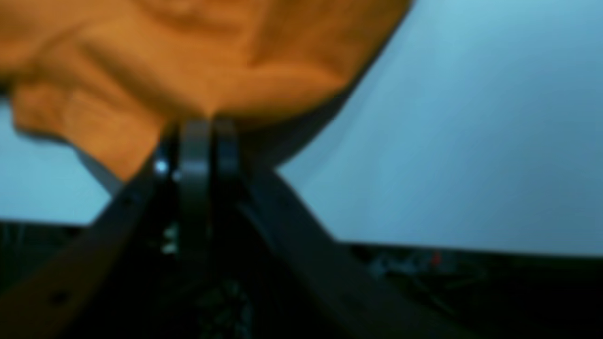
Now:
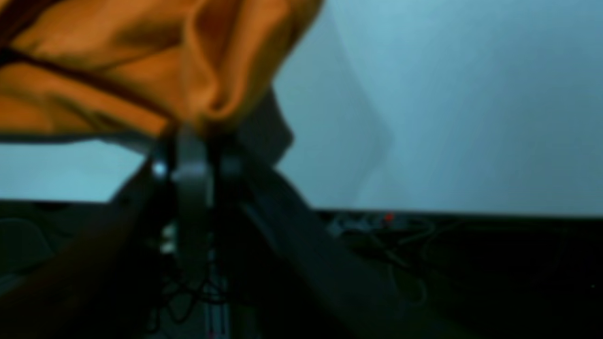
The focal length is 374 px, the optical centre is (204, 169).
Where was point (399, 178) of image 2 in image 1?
[540, 221]
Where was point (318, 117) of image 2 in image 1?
[449, 156]
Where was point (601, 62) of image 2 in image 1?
out of view
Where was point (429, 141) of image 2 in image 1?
[575, 184]
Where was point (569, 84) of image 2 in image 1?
out of view
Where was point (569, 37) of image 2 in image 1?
out of view
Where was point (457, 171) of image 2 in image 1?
out of view
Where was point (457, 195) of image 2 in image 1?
out of view
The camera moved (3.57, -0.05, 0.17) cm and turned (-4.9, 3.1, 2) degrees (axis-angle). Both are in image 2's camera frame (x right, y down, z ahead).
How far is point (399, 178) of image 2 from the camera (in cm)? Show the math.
Same point in image 1: (540, 221)
Lens distortion: small
With the camera's turn undone = (540, 221) rotated by (4.9, -3.1, -2) degrees = (504, 176)
Disparity in x = 504 - 399 = 105 px
Pixels from centre = 504 - 204 = 300 px
Depth = (focal length · move right - pixels from centre · move ahead) / disparity = (374 · 3.57 - 300 · 0.17) / 105 = (1335.18 - 51) / 105 = 1284.18 / 105 = 12.2 cm
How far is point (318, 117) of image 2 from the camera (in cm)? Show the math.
Same point in image 1: (449, 156)
Lens distortion: small
With the camera's turn undone = (449, 156) rotated by (4.9, -3.1, -2) degrees = (422, 117)
Disparity in x = 422 - 318 = 104 px
Pixels from centre = 422 - 204 = 218 px
Depth = (focal length · move right - pixels from centre · move ahead) / disparity = (374 · 3.57 - 218 · 0.17) / 104 = (1335.18 - 37.06) / 104 = 1298.12 / 104 = 12.5 cm
